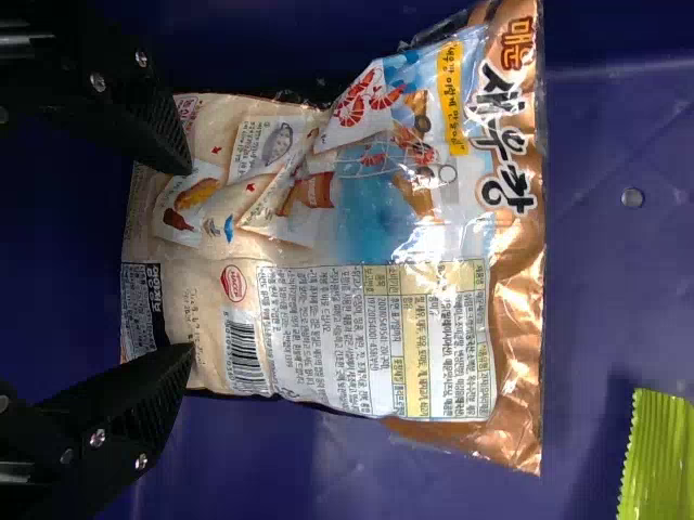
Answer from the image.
Let me know the depth of pixel 153,503. [mm] Digits only. 228
Tell me the distance between pixel 188,205 and pixel 508,290. [mm] Digits only. 133
Has pixel 622,301 got more than 100 mm of space between it and the camera? yes
How far does the camera sit from pixel 632,490? [mm] Digits only. 150
Depth estimate for pixel 534,483, please. [mm] Digits only. 176
Which of pixel 188,205 and pixel 508,290 is at the greater distance from the camera? pixel 188,205
How far back from the lens is pixel 281,226? [mm] Digits only. 162
